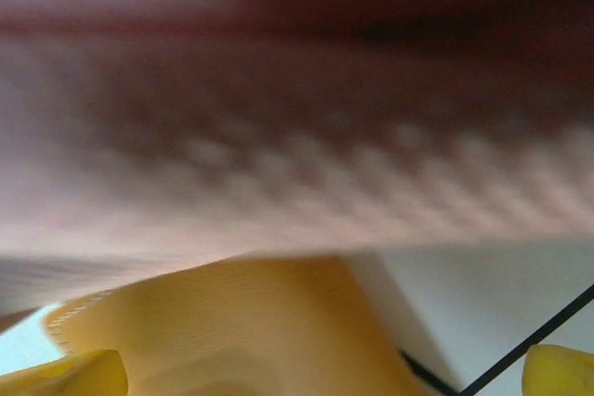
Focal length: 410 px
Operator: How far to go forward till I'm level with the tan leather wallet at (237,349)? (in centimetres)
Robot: 0.9 centimetres.
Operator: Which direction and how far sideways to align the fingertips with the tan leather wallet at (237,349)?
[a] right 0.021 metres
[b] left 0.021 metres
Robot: b
